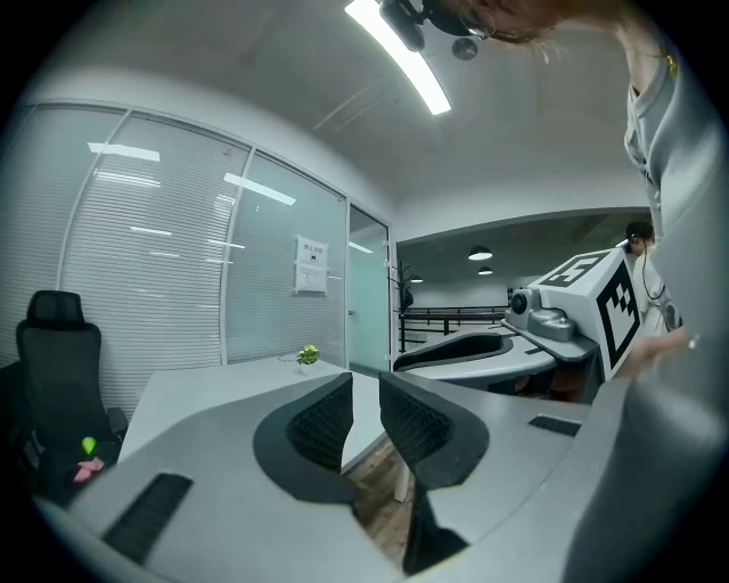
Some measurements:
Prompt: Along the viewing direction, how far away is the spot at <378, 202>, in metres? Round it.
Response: 2.37 m

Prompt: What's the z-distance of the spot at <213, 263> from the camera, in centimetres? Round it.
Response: 86 cm

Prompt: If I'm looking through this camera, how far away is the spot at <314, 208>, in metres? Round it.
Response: 1.50 m

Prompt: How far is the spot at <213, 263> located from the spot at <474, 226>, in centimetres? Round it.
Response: 271 cm

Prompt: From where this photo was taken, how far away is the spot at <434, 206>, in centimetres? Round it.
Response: 232 cm

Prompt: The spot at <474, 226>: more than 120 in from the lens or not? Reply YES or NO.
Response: NO

